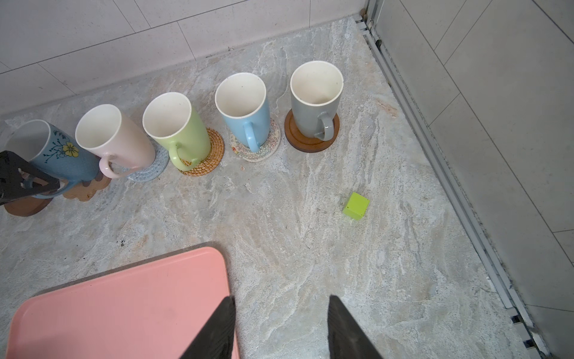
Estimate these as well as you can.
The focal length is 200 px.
> I'd like the distance from the camera to the spot at (364, 301).
~12.3 in.
> Q: distance between the spot at (364, 301) and the small green cube at pixel (356, 207)?
~5.3 in.
> Let me know the depth of the tan paw-print coaster at pixel (84, 192).
~16.8 in.
> is the spot at (270, 342) more distant from the lens than the blue flowered cup at pixel (59, 156)
True or false?
False.
> What's the depth of the small green cube at pixel (356, 207) in this frame?
~12.9 in.
> At what distance from the camera does the spot at (361, 30) appear?
~19.7 in.
> How much distance separates the camera from the spot at (447, 25)?
~13.8 in.
